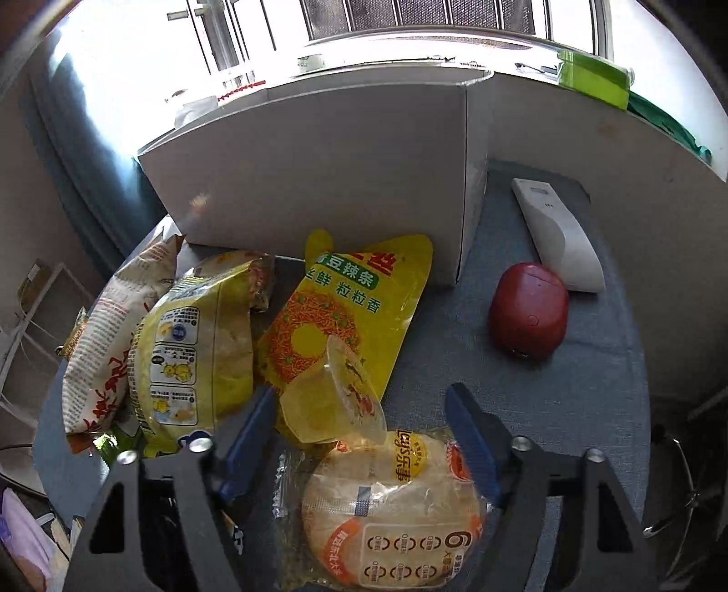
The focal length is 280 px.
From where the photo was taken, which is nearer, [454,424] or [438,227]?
[454,424]

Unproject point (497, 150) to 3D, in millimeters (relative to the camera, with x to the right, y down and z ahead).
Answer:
(173, -205, 275)

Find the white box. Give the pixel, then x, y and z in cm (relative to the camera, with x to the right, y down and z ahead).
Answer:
(318,173), at (-2.2, -7.6, 13.7)

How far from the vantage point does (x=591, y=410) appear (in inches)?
4.24

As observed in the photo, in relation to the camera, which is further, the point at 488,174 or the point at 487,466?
the point at 488,174

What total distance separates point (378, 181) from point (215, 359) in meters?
0.115

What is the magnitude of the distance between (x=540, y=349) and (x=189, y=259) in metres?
0.305

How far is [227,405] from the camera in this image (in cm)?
11.3

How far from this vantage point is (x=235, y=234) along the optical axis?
216 mm

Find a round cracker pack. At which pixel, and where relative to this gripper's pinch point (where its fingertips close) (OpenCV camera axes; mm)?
(391,509), offset (11, 39, -40)

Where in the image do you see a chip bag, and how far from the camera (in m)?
(196, 350), 0.108 m

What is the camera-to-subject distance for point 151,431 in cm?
11.0

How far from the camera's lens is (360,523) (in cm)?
8.6

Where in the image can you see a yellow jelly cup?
[329,402]

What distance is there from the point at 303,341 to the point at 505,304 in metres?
0.105

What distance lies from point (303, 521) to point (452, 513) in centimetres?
6.3

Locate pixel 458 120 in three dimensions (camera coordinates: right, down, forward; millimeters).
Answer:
(41, -79, 89)

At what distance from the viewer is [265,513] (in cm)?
10.8

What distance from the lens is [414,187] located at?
12.4cm

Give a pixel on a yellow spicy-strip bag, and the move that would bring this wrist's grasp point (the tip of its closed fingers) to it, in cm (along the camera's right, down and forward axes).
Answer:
[350,310], offset (-0.5, -3.9, 0.7)

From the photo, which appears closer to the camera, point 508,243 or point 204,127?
point 204,127

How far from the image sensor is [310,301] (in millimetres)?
133
